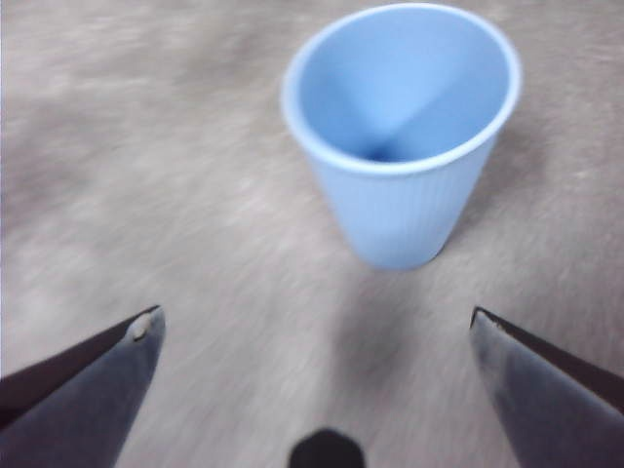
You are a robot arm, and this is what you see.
Relative to where the jaws point in the wrist view, the cup at [405, 136] is 3.8cm up.
The fingertips would draw level with the cup at [405, 136] after a forward move of 10.6cm.
Relative to my fingers, the cup at [405, 136] is on my right.
